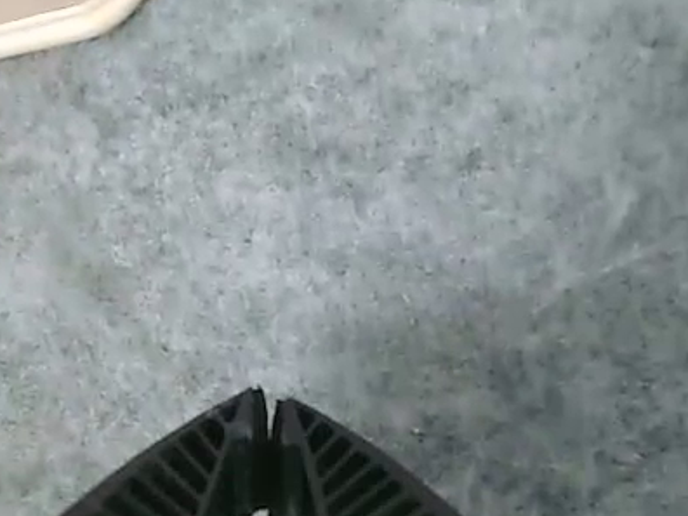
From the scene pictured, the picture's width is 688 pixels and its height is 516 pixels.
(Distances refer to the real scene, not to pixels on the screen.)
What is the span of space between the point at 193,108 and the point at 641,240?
9.4 centimetres

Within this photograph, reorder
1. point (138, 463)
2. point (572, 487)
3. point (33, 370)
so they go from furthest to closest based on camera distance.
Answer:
point (33, 370) > point (572, 487) > point (138, 463)

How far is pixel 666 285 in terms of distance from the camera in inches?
5.62

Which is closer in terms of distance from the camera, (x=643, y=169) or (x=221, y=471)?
(x=221, y=471)

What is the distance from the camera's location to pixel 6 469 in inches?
6.08

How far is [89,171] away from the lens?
0.168 metres

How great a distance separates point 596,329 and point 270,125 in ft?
0.250

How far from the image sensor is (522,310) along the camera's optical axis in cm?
14.6

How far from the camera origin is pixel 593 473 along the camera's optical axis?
13.7 centimetres

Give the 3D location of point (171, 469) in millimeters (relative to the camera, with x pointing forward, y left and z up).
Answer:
(107, 24, -29)

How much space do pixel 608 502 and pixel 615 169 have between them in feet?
0.200

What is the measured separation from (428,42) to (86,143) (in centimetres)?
7.6

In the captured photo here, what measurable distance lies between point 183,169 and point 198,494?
0.079 metres

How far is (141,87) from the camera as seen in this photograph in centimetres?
17.0

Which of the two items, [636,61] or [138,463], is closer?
[138,463]

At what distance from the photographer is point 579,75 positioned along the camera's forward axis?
155 millimetres

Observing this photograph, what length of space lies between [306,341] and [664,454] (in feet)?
0.219

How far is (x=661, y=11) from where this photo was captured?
0.156m

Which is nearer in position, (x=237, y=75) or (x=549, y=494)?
(x=549, y=494)

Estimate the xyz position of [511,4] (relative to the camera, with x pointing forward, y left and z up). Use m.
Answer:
(0.161, -0.034, 0.051)

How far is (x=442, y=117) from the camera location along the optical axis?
159 millimetres

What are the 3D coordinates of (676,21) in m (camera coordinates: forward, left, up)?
(0.155, -0.064, 0.045)

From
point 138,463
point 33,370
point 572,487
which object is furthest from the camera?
point 33,370
